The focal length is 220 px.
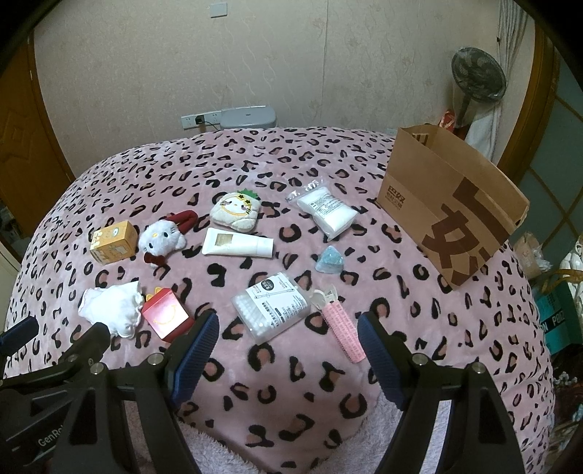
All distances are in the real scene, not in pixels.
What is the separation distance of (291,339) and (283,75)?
124.1 cm

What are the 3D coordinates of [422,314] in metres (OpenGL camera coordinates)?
(0.198, -0.090, -0.275)

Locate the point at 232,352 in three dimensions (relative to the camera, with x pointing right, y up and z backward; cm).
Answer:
(-6.4, -11.9, -24.5)

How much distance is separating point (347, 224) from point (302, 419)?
11.08 inches

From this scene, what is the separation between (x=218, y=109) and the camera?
1059 millimetres

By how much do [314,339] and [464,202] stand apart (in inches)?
10.55

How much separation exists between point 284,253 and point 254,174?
0.22 metres

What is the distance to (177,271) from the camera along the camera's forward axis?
1.009 ft

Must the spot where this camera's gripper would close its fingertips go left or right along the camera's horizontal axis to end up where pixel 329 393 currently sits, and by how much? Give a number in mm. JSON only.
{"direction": "right", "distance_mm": 49}

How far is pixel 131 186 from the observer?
17.81 inches

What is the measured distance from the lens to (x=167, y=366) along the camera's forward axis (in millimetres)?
69

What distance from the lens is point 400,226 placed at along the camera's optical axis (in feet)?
1.21

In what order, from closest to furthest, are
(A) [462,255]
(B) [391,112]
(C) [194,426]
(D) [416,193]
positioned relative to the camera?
(C) [194,426] → (A) [462,255] → (D) [416,193] → (B) [391,112]

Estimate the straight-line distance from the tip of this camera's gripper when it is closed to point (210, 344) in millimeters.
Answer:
49

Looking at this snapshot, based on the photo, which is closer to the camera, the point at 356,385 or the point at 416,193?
the point at 356,385

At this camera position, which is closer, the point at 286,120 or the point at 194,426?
the point at 194,426

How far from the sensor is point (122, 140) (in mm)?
1068

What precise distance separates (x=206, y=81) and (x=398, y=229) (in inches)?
48.07

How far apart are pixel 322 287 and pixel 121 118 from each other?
1.56 metres

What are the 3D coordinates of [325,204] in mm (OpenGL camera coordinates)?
(62, 75, -344)

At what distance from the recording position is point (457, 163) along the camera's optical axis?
1.015 ft

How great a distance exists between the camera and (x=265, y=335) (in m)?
0.24

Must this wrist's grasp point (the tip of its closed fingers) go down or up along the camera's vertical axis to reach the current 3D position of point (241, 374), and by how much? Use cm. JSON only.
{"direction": "down", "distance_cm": 10.5}

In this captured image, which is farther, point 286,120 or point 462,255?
point 286,120

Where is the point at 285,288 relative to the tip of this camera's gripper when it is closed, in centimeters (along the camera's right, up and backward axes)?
(-0.3, -0.6, -13.4)

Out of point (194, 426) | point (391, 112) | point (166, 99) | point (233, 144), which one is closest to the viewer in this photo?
point (194, 426)

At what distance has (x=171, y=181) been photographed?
1.464ft
